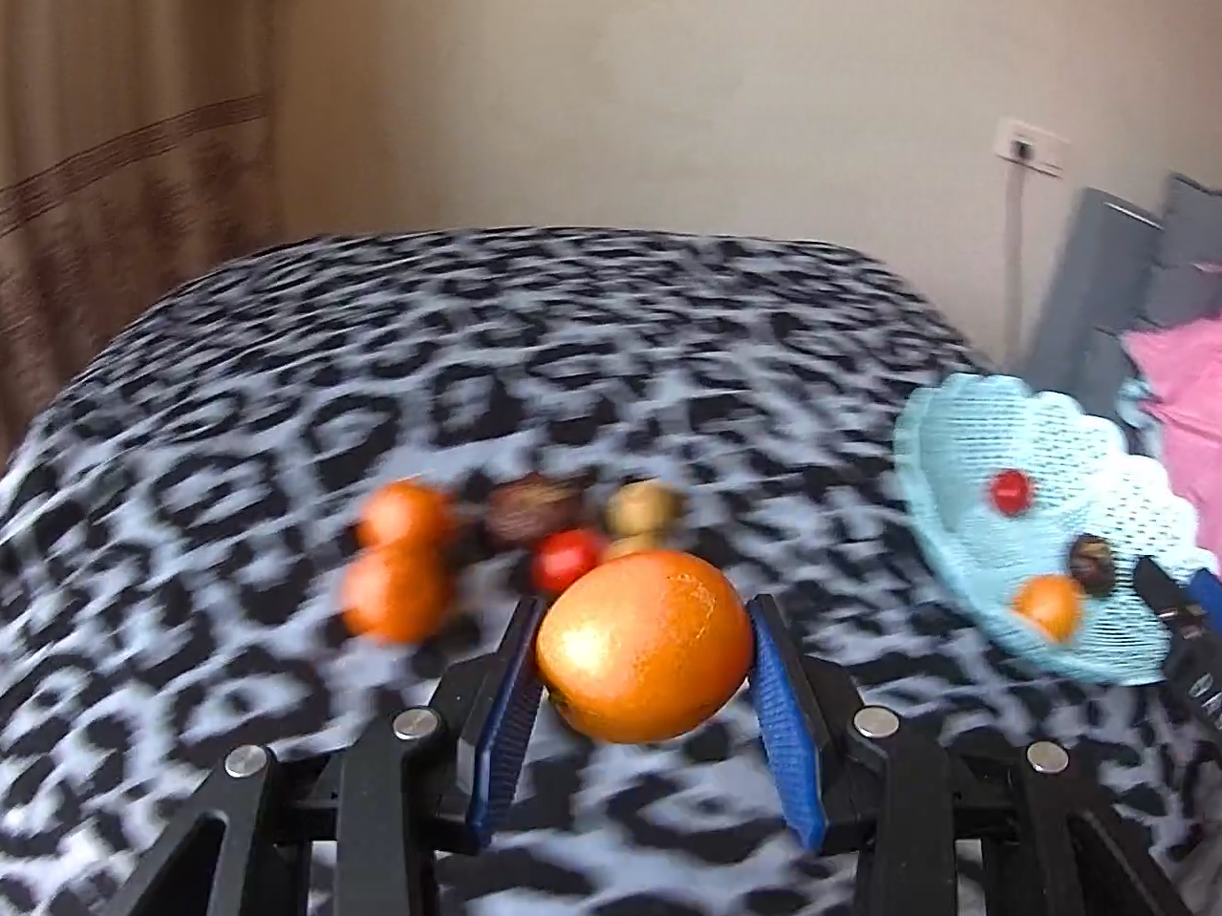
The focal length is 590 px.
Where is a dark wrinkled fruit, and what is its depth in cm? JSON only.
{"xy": [1089, 561], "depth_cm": 25.2}
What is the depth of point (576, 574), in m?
0.235
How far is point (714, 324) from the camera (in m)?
0.432
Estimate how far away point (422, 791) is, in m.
0.065
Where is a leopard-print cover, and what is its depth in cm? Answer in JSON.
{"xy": [250, 414], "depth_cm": 29.8}
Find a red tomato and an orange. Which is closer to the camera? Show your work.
Red tomato: pixel (574, 552), depth ≈ 23.7 cm
Orange: pixel (643, 647), depth ≈ 9.7 cm
Comparison: 9.7 < 23.7
Closer: orange
